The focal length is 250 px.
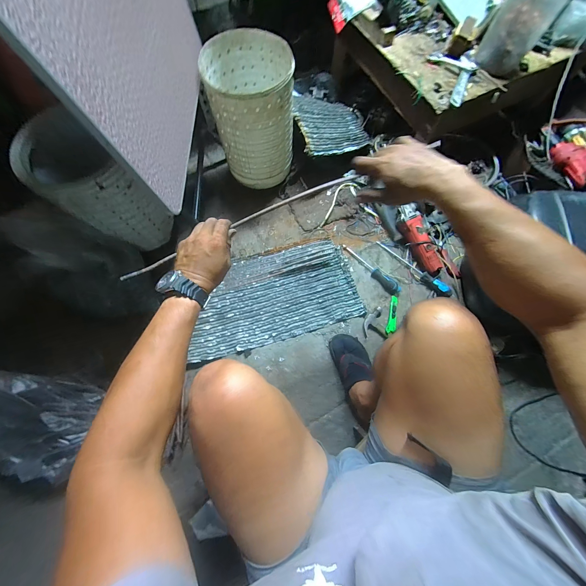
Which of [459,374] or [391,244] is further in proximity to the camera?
[391,244]

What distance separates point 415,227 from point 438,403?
2.231 ft

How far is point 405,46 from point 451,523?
114.7cm

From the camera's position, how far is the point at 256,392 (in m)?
0.333

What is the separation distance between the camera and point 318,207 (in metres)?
0.977

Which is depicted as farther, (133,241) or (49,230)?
(133,241)

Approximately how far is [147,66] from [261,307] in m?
0.631

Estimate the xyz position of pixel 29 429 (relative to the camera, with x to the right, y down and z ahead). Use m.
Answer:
(-0.637, 0.331, 0.607)

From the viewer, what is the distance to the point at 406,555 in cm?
20.5

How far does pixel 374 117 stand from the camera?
40.59 inches

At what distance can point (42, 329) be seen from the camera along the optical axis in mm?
733

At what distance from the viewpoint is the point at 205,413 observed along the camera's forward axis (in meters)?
0.316

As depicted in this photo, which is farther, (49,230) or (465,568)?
(49,230)

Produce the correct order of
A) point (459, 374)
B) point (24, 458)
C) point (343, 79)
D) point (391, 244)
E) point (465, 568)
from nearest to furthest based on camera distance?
point (465, 568) < point (459, 374) < point (24, 458) < point (391, 244) < point (343, 79)

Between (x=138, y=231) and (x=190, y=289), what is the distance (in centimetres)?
55.8

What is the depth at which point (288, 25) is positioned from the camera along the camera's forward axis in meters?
0.993

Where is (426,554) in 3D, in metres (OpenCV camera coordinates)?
(0.109, 0.213, 0.205)

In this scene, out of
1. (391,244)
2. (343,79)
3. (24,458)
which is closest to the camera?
(24,458)

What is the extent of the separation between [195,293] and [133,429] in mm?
186

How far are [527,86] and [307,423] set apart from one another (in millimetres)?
1376

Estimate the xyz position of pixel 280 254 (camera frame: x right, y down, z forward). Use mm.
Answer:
(-45, -137, 906)

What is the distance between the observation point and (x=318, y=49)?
102.5 cm

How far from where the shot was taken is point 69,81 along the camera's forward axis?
1.036 ft
